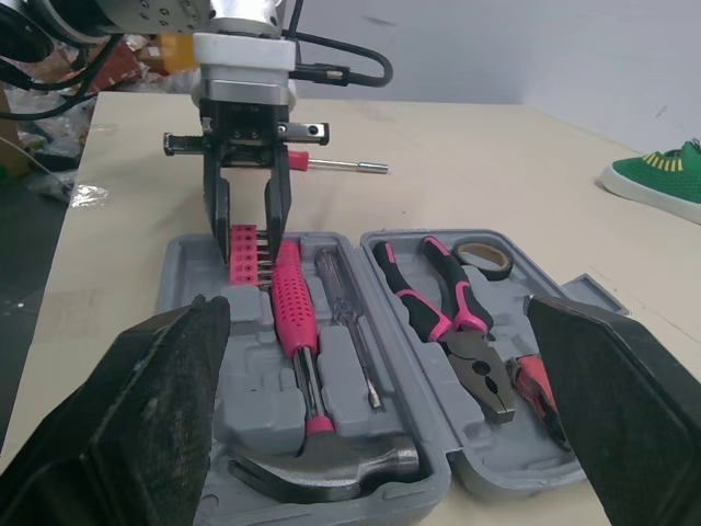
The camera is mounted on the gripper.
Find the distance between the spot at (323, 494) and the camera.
6.4 inches.

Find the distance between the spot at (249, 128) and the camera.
10.0 inches.

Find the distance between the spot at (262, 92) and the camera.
8.4 inches.

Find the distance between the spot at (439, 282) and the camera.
11.6 inches.

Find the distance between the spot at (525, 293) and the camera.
11.8 inches.

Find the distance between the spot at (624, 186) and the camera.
20.7 inches.

